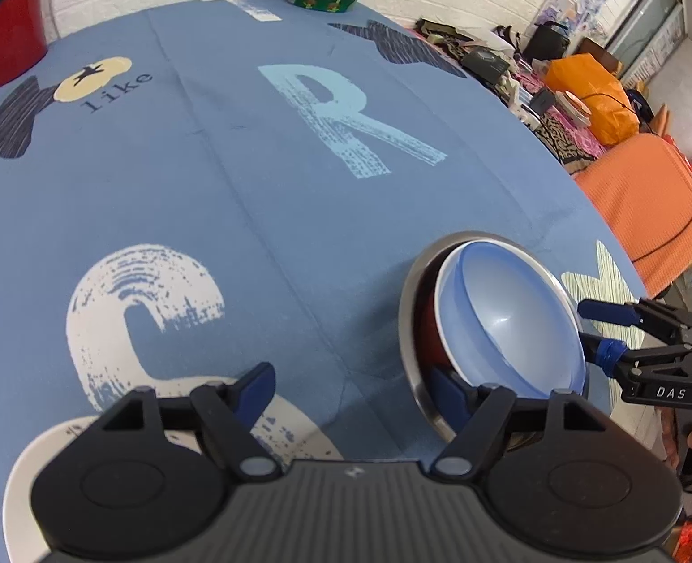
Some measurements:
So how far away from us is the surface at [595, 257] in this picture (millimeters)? 317mm.
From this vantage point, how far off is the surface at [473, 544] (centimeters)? 3.8cm.
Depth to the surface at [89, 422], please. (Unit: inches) 5.1in.
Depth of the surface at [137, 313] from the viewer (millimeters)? 165mm.
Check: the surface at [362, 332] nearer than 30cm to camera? Yes.
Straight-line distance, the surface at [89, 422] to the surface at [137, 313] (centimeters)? 7.0cm.
